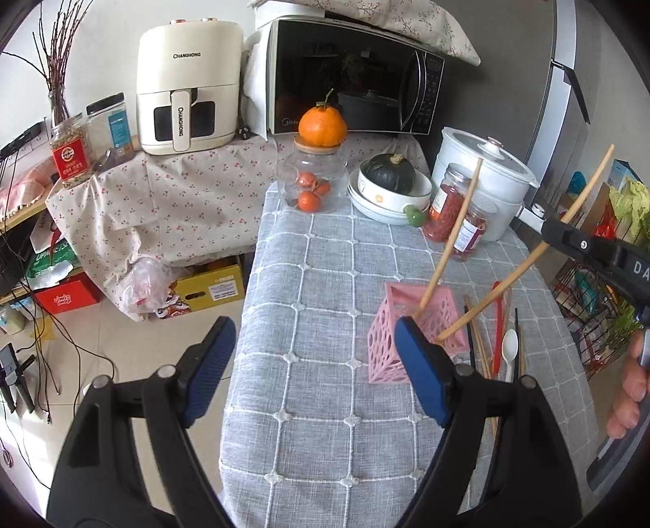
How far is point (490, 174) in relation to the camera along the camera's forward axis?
13.55 inches

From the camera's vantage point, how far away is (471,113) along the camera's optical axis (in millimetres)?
574

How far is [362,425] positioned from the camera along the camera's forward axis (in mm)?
211

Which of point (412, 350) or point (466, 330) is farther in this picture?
point (466, 330)

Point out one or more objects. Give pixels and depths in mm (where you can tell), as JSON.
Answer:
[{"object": "jars", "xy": [447, 207], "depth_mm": 385}, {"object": "pink holder", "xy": [388, 342]}, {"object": "table", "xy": [325, 284], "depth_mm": 343}, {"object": "orange", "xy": [322, 126], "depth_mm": 354}]

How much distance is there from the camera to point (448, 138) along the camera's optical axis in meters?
0.394

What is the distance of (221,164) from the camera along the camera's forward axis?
0.481 meters

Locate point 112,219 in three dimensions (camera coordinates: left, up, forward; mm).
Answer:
(424, 77, 396)

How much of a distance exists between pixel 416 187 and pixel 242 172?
368 millimetres

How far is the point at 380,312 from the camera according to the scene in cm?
24.6

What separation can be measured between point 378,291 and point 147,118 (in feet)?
1.746

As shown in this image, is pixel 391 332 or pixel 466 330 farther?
pixel 466 330

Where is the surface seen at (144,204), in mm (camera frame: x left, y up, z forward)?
(353, 106, 424)

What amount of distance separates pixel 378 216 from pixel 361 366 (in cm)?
27.1

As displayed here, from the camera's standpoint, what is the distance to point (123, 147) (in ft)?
1.227

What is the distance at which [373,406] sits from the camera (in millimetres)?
228

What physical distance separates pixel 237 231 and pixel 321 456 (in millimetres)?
504

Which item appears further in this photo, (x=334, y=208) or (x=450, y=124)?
(x=450, y=124)
